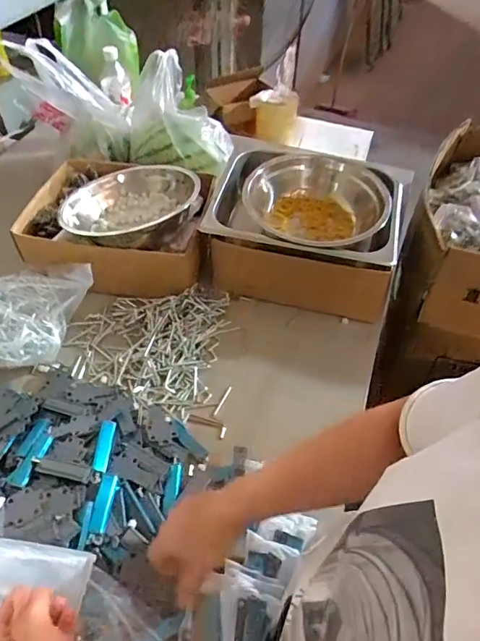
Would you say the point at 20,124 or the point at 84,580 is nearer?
the point at 84,580

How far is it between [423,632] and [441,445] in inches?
4.45

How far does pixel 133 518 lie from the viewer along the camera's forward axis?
0.594 meters

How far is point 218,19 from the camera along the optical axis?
1.883 metres

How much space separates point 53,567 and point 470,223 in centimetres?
84.2

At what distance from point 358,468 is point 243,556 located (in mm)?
214

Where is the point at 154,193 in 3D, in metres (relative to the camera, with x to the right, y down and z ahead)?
(-0.172, -0.255, 0.936)

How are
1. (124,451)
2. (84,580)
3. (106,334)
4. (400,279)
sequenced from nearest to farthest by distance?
(84,580)
(124,451)
(106,334)
(400,279)

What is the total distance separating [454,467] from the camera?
30.2cm

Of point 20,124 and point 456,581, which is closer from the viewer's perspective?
point 456,581

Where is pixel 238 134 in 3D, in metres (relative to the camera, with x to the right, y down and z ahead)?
(-0.003, -0.519, 1.299)

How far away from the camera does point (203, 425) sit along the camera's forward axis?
72.0 centimetres

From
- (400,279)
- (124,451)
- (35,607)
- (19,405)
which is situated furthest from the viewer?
(400,279)

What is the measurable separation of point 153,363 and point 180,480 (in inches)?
8.16

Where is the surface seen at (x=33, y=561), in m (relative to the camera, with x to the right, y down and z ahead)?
(-0.219, 0.256, 0.496)

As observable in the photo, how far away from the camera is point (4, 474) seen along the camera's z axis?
0.633 m

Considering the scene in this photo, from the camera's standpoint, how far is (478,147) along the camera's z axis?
39.70 inches

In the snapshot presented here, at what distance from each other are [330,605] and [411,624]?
0.291 ft

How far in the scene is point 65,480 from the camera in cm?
59.4

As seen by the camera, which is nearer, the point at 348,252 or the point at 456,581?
the point at 456,581

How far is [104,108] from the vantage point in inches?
37.49

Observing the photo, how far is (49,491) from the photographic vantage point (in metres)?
0.577

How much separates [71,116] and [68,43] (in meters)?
0.671
